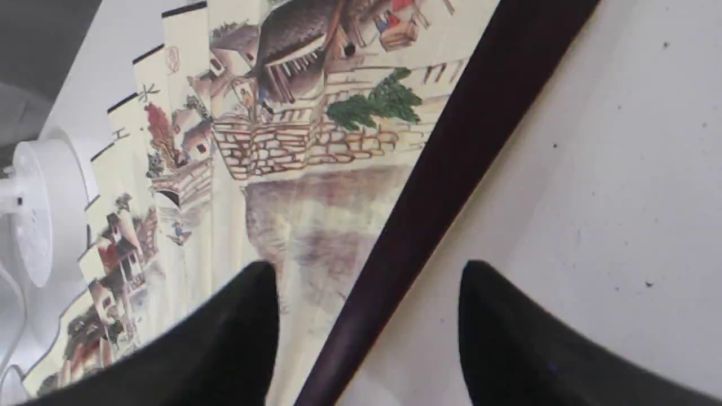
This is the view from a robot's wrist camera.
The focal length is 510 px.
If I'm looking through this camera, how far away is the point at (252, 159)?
~24.4 cm

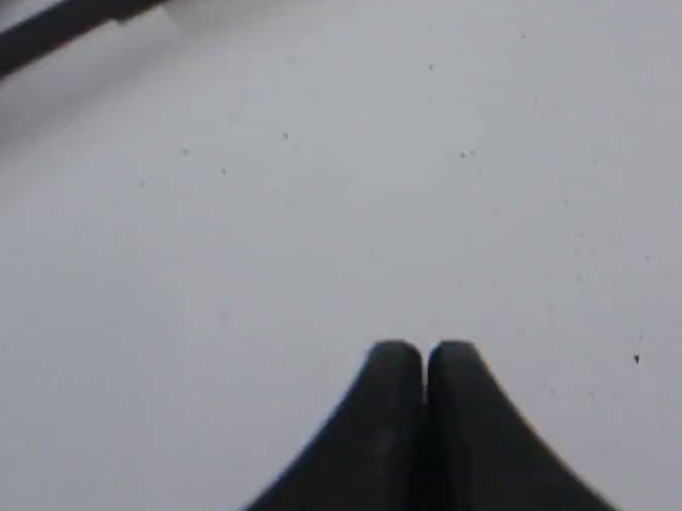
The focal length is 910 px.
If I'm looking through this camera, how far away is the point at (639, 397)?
~25.2 cm

